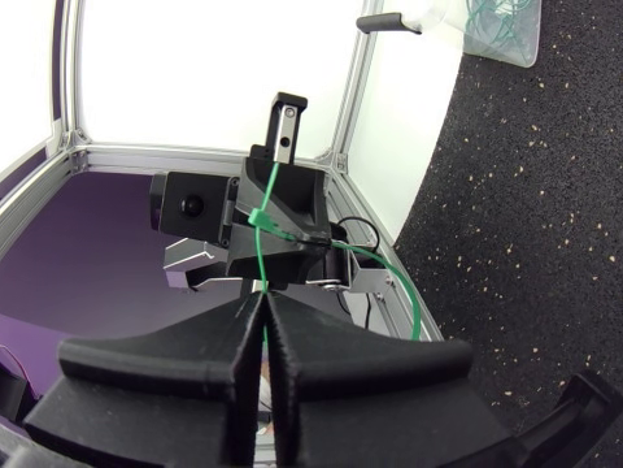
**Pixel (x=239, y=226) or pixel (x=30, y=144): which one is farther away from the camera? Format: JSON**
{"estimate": "pixel (x=30, y=144)"}

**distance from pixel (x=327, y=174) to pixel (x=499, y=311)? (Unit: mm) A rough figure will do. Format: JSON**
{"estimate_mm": 591}

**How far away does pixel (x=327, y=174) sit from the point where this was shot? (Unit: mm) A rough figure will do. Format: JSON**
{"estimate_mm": 793}

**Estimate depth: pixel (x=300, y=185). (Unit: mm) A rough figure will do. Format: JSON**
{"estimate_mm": 171}

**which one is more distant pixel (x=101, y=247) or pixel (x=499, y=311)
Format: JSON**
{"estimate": "pixel (x=101, y=247)"}

